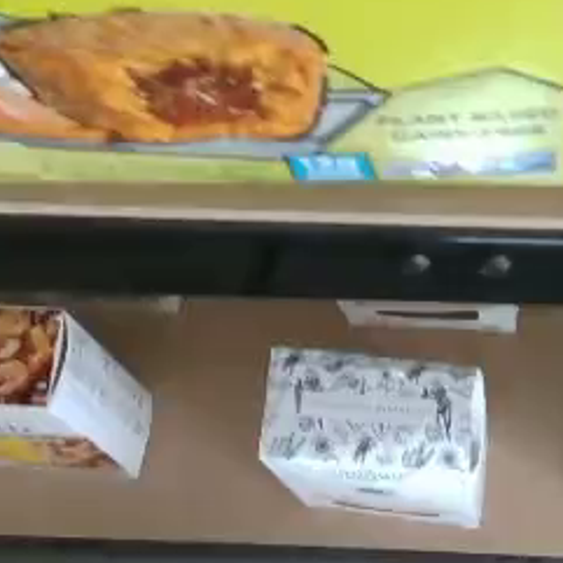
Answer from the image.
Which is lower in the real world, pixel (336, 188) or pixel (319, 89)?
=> pixel (336, 188)
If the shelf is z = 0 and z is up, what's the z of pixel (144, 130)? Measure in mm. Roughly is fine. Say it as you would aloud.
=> thirty-four millimetres
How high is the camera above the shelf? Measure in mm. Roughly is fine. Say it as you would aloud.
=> three hundred fourteen millimetres
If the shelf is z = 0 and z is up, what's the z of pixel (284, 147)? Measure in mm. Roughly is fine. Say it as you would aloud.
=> twenty-five millimetres
